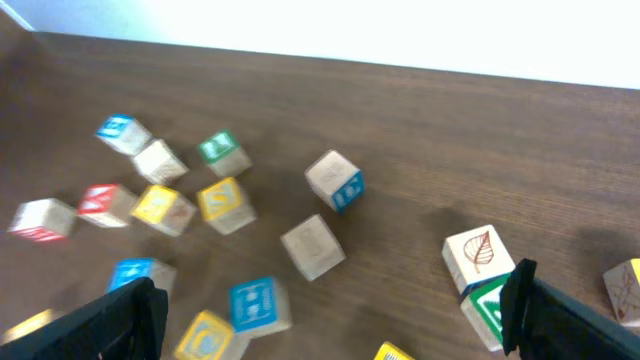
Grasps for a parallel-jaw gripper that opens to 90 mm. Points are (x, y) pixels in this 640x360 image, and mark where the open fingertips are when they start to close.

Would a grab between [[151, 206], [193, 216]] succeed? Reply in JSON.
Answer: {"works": true}

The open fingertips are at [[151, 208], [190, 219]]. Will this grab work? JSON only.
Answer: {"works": true}

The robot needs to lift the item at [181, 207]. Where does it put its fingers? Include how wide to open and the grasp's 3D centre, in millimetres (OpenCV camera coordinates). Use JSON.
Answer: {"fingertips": [[127, 240], [210, 187]], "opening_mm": 83, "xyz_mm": [-130, 30, 285]}

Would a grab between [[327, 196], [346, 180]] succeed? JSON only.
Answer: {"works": false, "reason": "too_narrow"}

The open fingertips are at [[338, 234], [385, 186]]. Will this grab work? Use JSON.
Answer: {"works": false, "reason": "slips"}

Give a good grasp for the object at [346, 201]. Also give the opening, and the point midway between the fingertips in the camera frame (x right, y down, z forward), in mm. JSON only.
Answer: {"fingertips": [[304, 165], [377, 214]], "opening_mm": 78, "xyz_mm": [17, 7, 262]}

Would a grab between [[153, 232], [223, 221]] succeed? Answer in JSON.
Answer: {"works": false, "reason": "finger_hits_object"}

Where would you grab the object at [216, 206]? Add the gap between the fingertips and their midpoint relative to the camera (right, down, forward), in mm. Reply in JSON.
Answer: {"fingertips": [[198, 238], [271, 199]], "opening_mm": 67, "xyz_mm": [-67, 33, 266]}

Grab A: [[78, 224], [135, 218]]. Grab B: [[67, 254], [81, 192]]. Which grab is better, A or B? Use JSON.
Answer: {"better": "A", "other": "misses"}

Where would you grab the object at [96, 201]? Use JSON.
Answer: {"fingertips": [[89, 234], [134, 182]]}

